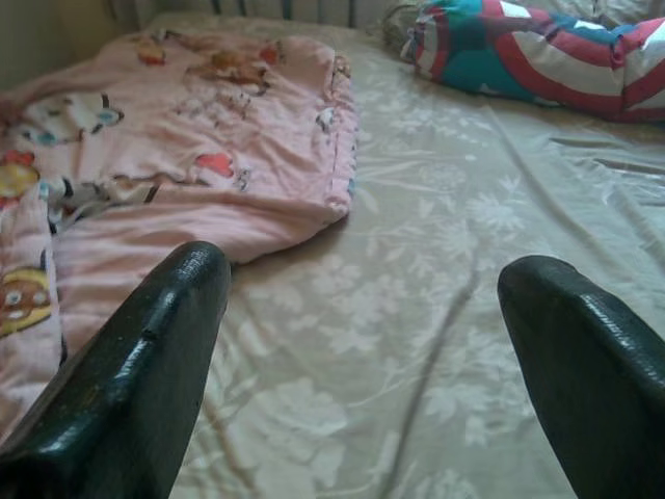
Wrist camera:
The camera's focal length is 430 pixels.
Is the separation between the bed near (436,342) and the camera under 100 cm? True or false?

True

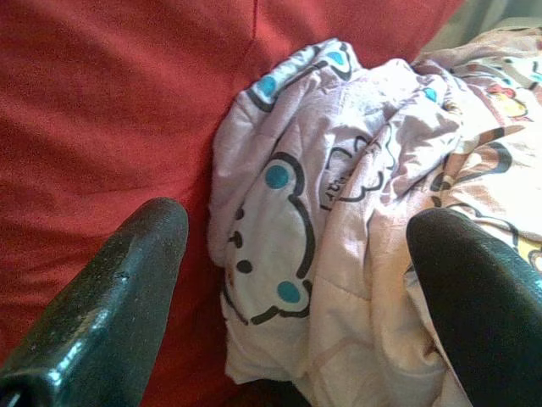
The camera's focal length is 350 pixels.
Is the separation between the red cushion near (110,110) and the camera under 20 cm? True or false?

False

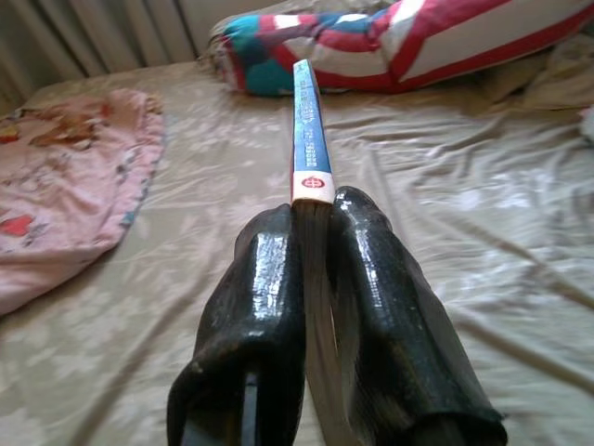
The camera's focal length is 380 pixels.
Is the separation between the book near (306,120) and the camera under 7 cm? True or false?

False

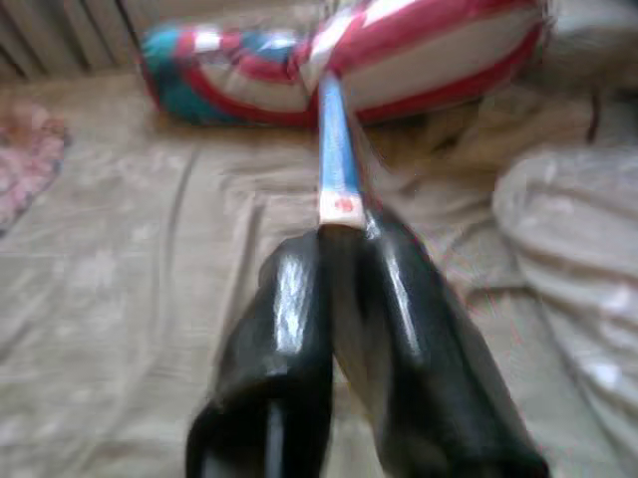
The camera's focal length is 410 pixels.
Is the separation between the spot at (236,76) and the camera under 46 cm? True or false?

False

